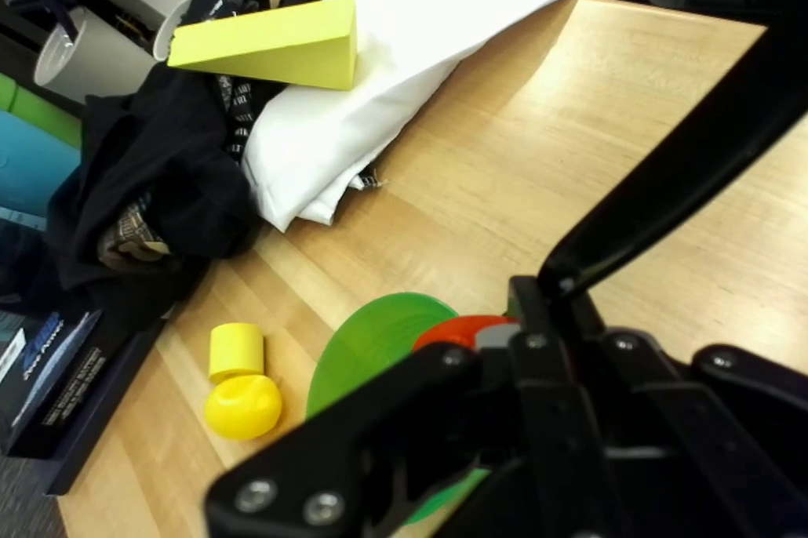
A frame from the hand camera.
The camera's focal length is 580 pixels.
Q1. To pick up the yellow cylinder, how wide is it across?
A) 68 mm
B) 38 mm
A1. B

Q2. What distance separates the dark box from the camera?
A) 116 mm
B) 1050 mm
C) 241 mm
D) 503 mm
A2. D

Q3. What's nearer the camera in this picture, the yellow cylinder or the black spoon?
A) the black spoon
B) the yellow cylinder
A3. A

